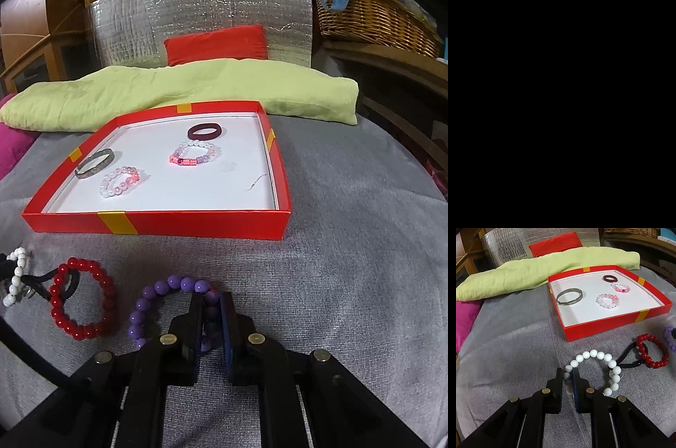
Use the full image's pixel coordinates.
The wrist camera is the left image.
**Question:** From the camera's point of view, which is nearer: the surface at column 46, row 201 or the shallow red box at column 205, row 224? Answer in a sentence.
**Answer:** Pretty sure it's the shallow red box at column 205, row 224.

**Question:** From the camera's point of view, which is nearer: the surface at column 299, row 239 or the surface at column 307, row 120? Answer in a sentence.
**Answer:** Pretty sure it's the surface at column 299, row 239.

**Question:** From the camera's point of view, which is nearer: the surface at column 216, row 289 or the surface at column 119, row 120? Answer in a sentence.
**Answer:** Pretty sure it's the surface at column 216, row 289.

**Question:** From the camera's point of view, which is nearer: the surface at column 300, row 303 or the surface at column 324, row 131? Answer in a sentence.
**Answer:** Pretty sure it's the surface at column 300, row 303.

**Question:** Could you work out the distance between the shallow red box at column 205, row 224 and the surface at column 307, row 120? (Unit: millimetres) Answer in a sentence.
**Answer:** I'd say 343 mm.

